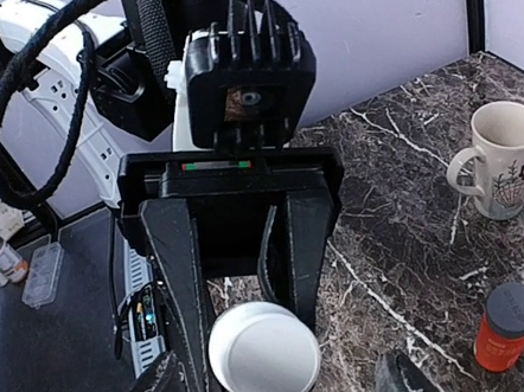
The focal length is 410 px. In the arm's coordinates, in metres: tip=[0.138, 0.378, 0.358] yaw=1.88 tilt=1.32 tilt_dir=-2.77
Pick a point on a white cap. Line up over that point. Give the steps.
White cap: at (263, 355)
Spot straight below the gripper: (292, 386)
Gap right in the image ≈ -0.006 m
Gap up in the image ≈ 0.008 m
Image right, in the arm's axes = (cos(yaw), sin(yaw)) = (cos(1.88), sin(1.88)) = (-0.304, 0.953)
Image up, in the arm's axes = (-sin(yaw), cos(yaw)) = (-0.953, -0.304)
Move = gap right × image right + gap up × image up = -0.006 × (-0.304, 0.953) + 0.008 × (-0.953, -0.304) = (-0.006, -0.008) m
Goal = tip + move = (0.138, 0.378) + (-0.006, -0.008) = (0.132, 0.370) m
Distance to move = √((-0.006)² + (-0.008)²) = 0.010 m
Lined up already (within 0.02 m)? 0.010 < 0.02, so yes
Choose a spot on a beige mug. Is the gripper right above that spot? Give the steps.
Beige mug: at (504, 159)
Spot straight below the gripper: (292, 386)
Gap right in the image ≈ 0.206 m
Gap up in the image ≈ 0.286 m
Image right, in the arm's axes = (cos(yaw), sin(yaw)) = (cos(1.88), sin(1.88)) = (-0.304, 0.953)
Image up, in the arm's axes = (-sin(yaw), cos(yaw)) = (-0.953, -0.304)
Move = gap right × image right + gap up × image up = 0.206 × (-0.304, 0.953) + 0.286 × (-0.953, -0.304) = (-0.335, 0.109) m
Goal = tip + move = (0.138, 0.378) + (-0.335, 0.109) = (-0.197, 0.487) m
Distance to move = √((-0.335)² + 0.109²) = 0.352 m
Lined up (within 0.02 m)? 0.352 ≥ 0.02, so no
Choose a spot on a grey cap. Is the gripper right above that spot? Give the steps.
Grey cap: at (506, 326)
Spot straight below the gripper: (292, 386)
Gap right in the image ≈ 0.140 m
Gap up in the image ≈ 0.098 m
Image right, in the arm's axes = (cos(yaw), sin(yaw)) = (cos(1.88), sin(1.88)) = (-0.304, 0.953)
Image up, in the arm's axes = (-sin(yaw), cos(yaw)) = (-0.953, -0.304)
Move = gap right × image right + gap up × image up = 0.140 × (-0.304, 0.953) + 0.098 × (-0.953, -0.304) = (-0.136, 0.104) m
Goal = tip + move = (0.138, 0.378) + (-0.136, 0.104) = (0.002, 0.482) m
Distance to move = √((-0.136)² + 0.104²) = 0.171 m
Lined up (within 0.02 m)? 0.171 ≥ 0.02, so no
